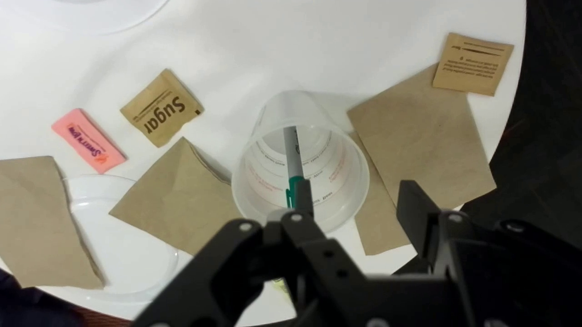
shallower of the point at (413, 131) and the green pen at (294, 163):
The green pen at (294, 163)
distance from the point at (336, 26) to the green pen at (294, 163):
12 centimeters
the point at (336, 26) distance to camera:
28 centimeters
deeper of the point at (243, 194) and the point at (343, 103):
The point at (343, 103)
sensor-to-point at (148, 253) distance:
38 centimeters
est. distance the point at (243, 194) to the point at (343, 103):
14 centimeters
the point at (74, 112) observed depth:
30 centimeters
